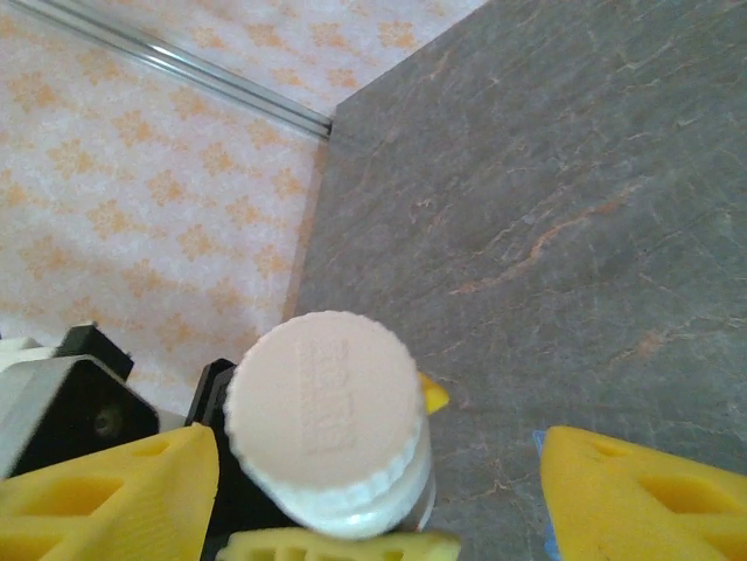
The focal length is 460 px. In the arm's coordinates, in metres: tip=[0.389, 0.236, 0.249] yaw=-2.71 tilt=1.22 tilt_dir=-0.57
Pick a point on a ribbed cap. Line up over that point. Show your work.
Ribbed cap: pixel (325, 403)
Where the gripper would land: (380, 448)
Gap right in the image ≈ -0.004 m
Gap up in the image ≈ 0.008 m
Image right, in the arm's axes = (cos(yaw), sin(yaw)) = (cos(-2.71), sin(-2.71)) = (-0.908, -0.418)
Image up, in the arm's axes = (-sin(yaw), cos(yaw)) = (0.418, -0.908)
Move = gap right × image right + gap up × image up = -0.004 × (-0.908, -0.418) + 0.008 × (0.418, -0.908) = (0.007, -0.006) m
New position = tip + move = (0.389, 0.236) + (0.007, -0.006) = (0.396, 0.230) m
Distance to move = √(0.007² + (-0.006)²) = 0.009 m
Lined up already (within 0.02 m)? 0.009 < 0.02, so yes
